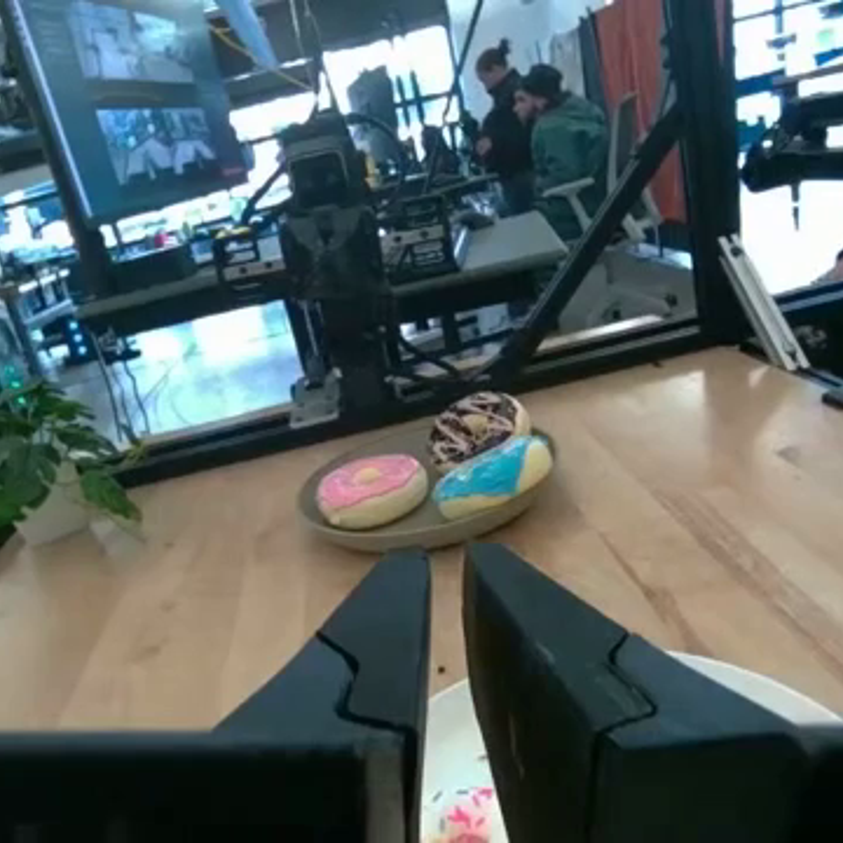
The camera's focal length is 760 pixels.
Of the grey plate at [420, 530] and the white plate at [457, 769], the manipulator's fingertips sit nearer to the white plate.
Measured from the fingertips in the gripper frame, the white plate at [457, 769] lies 2.8 cm to the right, 18.8 cm down and 15.5 cm forward.
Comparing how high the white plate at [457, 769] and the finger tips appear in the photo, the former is lower.
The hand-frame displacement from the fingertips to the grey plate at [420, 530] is 2.3 cm to the right, 17.0 cm down and 33.8 cm forward.
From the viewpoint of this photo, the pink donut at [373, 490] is 52.7 cm away.
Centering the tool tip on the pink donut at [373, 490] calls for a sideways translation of 0.7 cm to the left.
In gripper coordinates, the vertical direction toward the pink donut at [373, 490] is down.
